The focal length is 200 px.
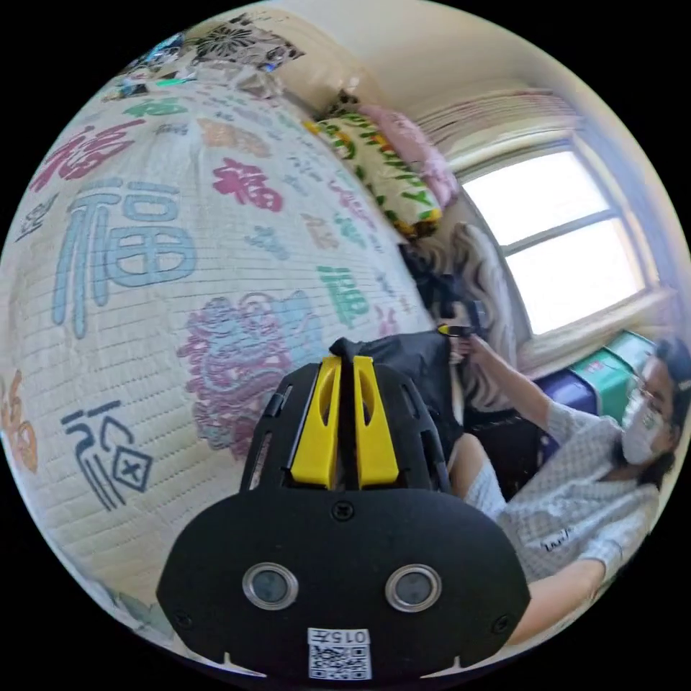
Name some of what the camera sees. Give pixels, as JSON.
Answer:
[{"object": "cream quilt", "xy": [180, 237]}, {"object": "black t-shirt", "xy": [414, 363]}, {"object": "patterned quilt", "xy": [144, 273]}, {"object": "bright window", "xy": [562, 237]}]

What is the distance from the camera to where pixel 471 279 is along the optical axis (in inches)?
38.84

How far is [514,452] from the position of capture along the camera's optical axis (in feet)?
2.802

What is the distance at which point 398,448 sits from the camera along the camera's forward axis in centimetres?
6.9

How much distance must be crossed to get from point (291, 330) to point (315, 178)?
0.514m

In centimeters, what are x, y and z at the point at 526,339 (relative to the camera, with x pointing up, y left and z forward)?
(11.6, -141.7, 124.8)

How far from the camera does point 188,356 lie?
13.9 centimetres

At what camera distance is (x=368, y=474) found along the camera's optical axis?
0.062 meters

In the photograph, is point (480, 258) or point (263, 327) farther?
point (480, 258)

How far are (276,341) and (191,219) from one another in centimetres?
18.5

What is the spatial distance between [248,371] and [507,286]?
5.900 feet

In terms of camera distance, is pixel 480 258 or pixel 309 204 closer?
pixel 309 204

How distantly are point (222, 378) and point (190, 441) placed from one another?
6.1 cm

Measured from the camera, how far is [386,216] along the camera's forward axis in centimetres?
97.0

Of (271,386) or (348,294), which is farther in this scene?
(348,294)

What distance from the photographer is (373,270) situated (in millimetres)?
493

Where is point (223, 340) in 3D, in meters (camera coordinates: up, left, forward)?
(0.012, 0.119, 0.169)

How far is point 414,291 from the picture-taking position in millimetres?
767
